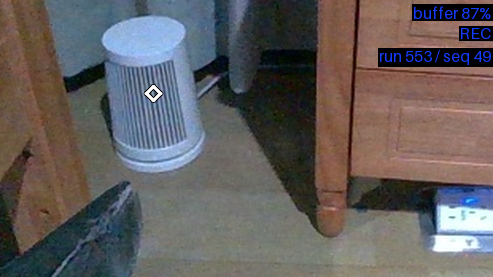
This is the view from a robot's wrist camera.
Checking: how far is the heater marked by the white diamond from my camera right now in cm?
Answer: 85.5
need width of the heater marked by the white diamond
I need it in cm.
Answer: 11.9
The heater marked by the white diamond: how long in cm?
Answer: 21.9
